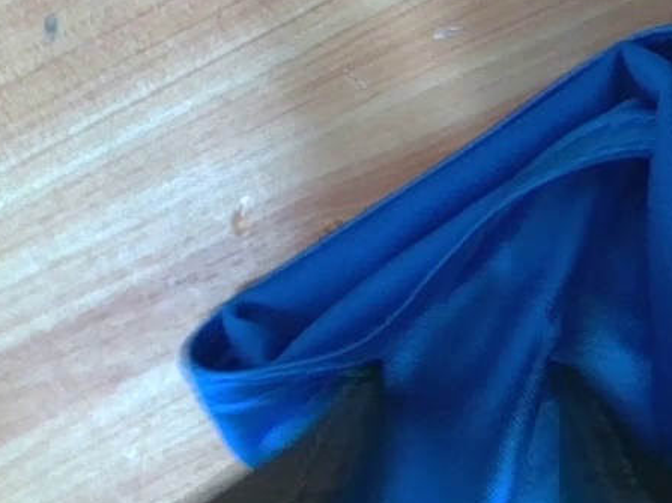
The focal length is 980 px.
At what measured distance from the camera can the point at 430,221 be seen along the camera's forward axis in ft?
0.48

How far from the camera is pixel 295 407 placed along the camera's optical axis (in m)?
0.15

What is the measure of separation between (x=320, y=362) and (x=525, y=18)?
5.9cm

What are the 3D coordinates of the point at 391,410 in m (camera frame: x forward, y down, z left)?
(0.140, 0.023, -0.008)

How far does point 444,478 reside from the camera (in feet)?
0.46

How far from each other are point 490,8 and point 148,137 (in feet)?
0.18

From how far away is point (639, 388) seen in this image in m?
0.13

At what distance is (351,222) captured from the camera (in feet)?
0.49

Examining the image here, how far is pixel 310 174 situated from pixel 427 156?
0.059ft

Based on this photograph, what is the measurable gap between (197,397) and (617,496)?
8.4 centimetres

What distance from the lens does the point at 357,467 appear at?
104 millimetres

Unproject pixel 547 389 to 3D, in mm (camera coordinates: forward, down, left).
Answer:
(136, 20, -30)

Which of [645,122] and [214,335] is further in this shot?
[214,335]

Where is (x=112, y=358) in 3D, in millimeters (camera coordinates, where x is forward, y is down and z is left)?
(161, 17, 35)

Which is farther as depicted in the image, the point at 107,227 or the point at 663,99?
the point at 107,227

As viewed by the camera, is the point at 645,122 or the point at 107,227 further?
the point at 107,227

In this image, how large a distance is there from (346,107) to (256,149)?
1.5 cm

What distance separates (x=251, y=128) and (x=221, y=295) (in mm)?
27

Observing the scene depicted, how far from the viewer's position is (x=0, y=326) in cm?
16.1

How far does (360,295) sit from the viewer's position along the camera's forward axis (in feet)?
0.48

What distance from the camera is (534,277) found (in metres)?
0.14
